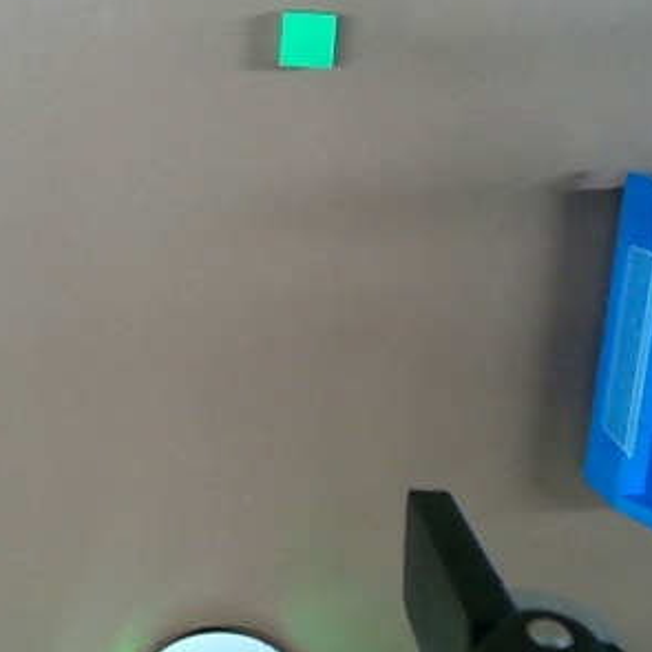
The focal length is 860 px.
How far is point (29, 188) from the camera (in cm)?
62.8
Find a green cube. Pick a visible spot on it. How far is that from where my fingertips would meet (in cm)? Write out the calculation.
Where the fingertips would meet: pixel (156, 545), depth ≈ 16.4 cm
Green cube: pixel (308, 34), depth ≈ 58.4 cm
Forward = object depth - fingertip depth = 58.4 - 16.4 = 42.0 cm
Right of the fingertips ≈ 7.7 cm
Down from the fingertips ≈ -19.0 cm
Straight-line distance = sqrt(forward^2 + right^2 + down^2) = sqrt(42.0^2 + 7.7^2 + (-19.0)^2) = 46.7 cm
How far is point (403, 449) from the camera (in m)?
0.68
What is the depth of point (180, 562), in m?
0.71
